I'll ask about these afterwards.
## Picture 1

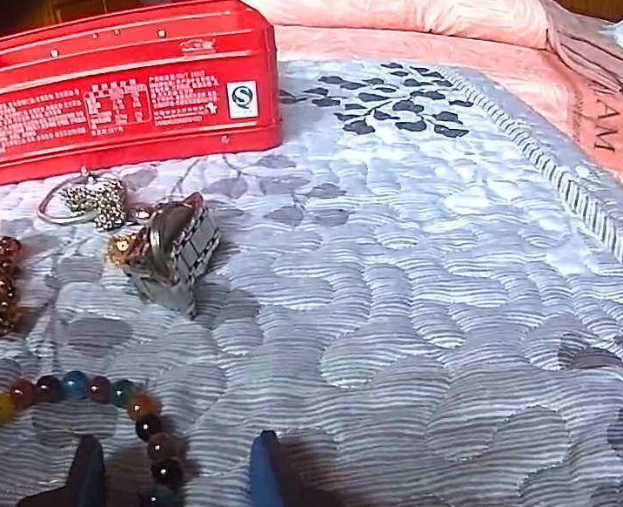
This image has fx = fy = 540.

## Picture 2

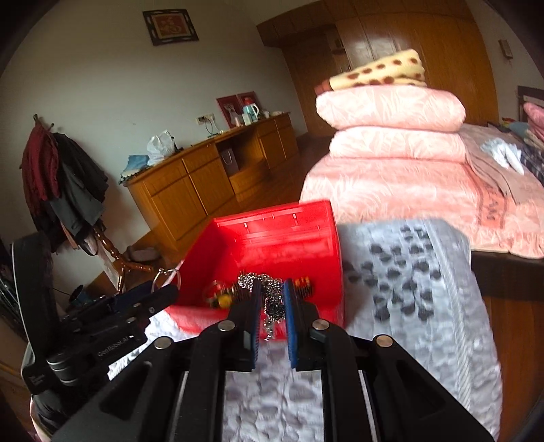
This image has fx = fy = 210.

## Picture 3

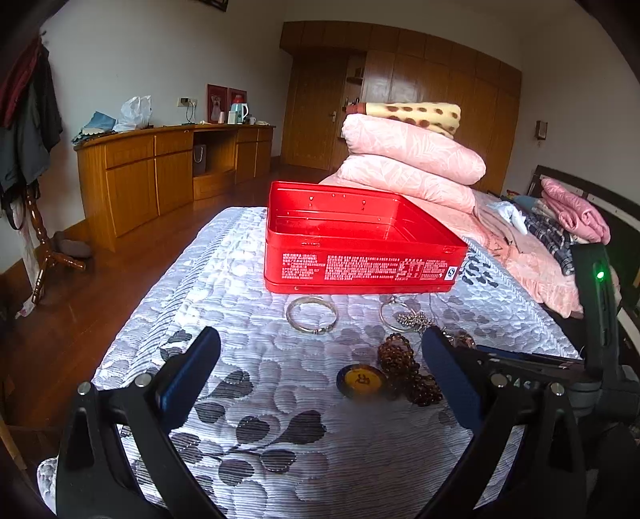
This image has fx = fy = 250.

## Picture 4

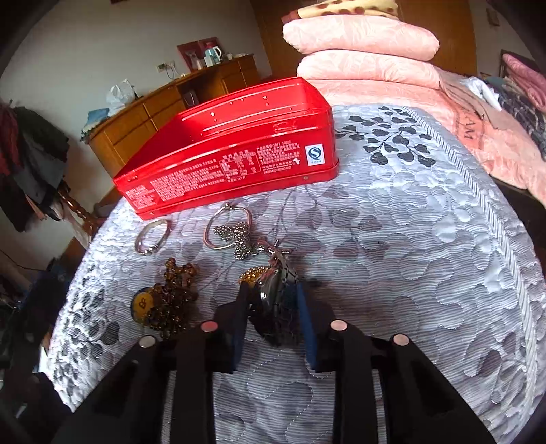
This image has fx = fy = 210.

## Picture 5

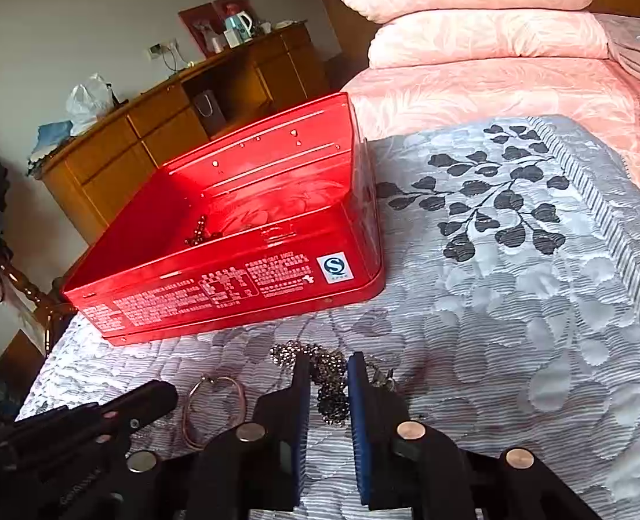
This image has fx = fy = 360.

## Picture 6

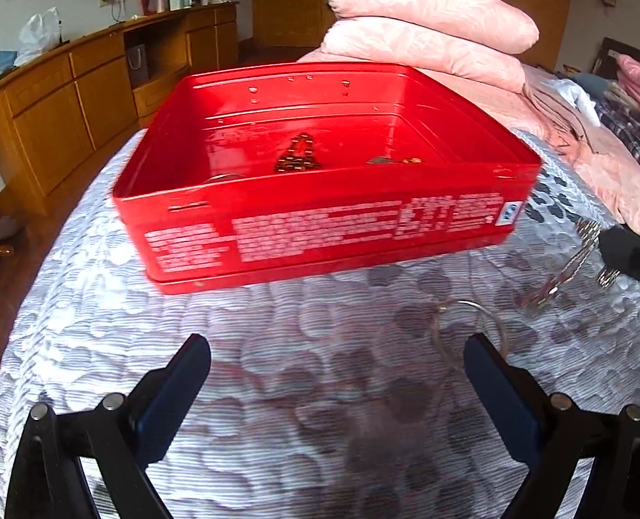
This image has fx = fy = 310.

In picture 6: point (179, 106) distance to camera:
23.2 cm
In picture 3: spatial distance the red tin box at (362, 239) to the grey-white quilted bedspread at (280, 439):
18.6 cm
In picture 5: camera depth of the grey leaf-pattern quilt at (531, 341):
14.8 cm
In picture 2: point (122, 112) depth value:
133.7 cm
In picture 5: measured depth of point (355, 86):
80.5 cm
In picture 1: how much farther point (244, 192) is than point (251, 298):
6.9 cm
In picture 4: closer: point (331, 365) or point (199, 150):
point (331, 365)
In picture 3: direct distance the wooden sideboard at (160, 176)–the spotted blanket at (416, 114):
153.4 cm
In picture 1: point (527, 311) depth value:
17.5 cm
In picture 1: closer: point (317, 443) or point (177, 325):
point (317, 443)
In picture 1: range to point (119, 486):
11.2 cm
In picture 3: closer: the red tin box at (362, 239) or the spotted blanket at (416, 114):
the red tin box
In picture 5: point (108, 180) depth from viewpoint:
137.6 cm
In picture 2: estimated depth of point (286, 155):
264.3 cm
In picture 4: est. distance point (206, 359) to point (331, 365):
4.4 cm
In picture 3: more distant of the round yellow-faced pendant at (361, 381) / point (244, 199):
point (244, 199)
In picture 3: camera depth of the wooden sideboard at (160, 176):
129.4 cm
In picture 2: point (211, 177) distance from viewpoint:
176.5 cm
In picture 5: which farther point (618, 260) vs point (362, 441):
point (618, 260)
